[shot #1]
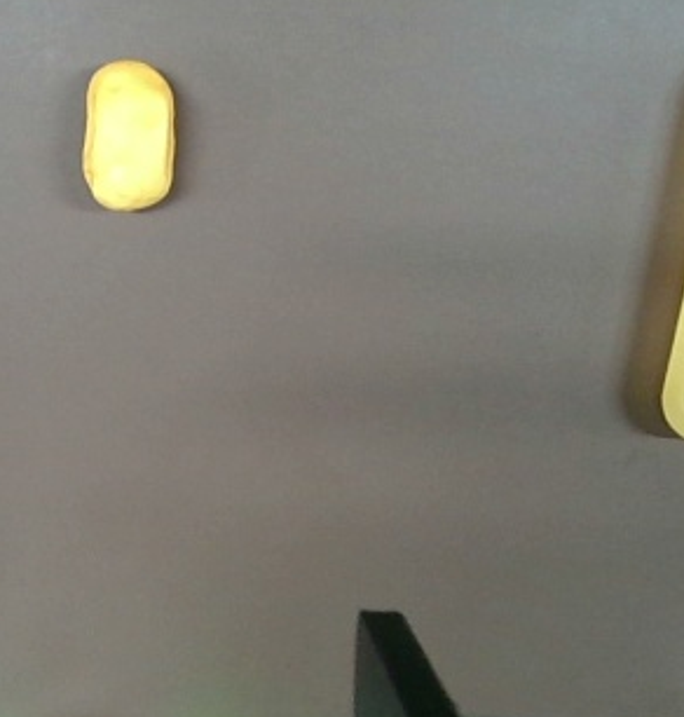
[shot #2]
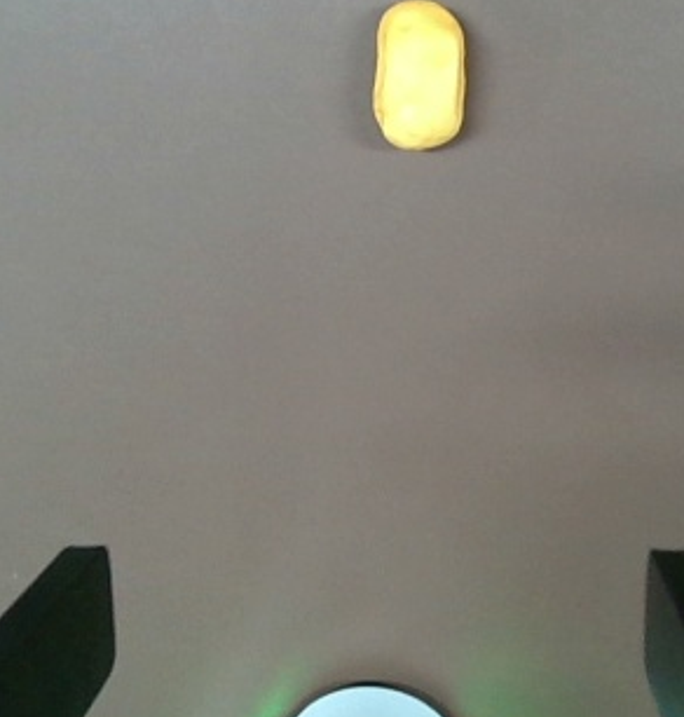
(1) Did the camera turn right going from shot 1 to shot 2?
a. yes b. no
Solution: b
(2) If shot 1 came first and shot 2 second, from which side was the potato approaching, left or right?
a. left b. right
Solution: a
